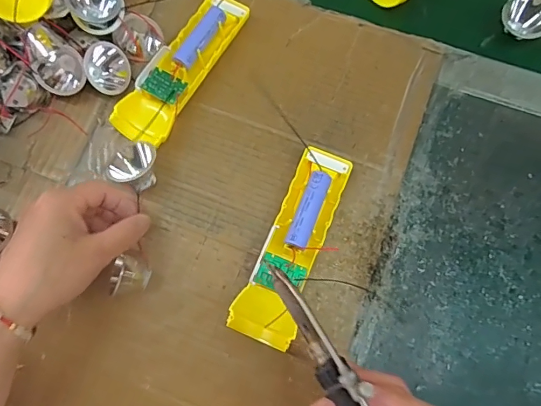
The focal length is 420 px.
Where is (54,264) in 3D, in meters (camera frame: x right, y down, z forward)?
(-0.136, 0.038, 0.257)

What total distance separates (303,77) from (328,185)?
0.364ft

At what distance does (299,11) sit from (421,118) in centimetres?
14.8

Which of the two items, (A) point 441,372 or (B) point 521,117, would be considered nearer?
(A) point 441,372

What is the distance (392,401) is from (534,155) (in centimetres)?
26.4

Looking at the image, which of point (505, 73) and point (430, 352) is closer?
point (430, 352)

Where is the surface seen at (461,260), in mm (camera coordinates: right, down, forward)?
(156, 48, 357)

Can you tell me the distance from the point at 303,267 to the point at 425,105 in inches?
7.22

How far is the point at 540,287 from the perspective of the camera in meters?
0.35

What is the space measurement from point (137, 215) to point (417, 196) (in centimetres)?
23.3

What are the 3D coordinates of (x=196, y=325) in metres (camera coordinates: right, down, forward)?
(-0.060, 0.098, 0.335)

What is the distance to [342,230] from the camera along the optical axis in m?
0.36

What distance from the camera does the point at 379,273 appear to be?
1.161 ft

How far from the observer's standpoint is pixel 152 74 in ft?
1.17

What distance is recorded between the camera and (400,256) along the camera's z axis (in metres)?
0.36

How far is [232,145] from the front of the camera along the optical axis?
1.217 ft

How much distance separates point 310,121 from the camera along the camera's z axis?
37.7cm

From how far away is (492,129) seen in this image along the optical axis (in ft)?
1.25

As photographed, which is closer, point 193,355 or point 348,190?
point 193,355

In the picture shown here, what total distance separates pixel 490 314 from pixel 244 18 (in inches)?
12.84

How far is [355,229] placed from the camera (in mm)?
357
